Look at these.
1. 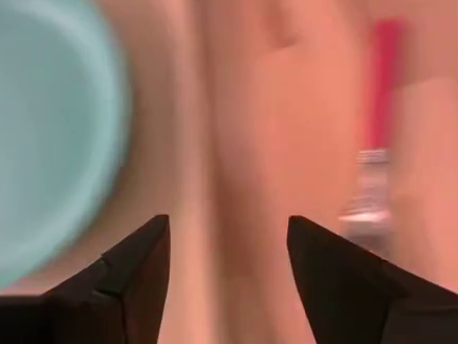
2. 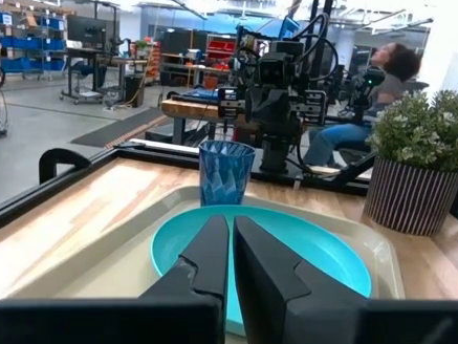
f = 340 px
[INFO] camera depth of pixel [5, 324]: 3.2 cm
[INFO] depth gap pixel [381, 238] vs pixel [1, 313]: 47.3 cm
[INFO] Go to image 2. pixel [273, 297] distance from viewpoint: 6.6 cm
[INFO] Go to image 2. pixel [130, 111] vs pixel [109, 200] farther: Pixel [130, 111]
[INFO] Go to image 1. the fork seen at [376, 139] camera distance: 23.9 cm
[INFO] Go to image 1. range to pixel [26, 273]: 23.8 cm
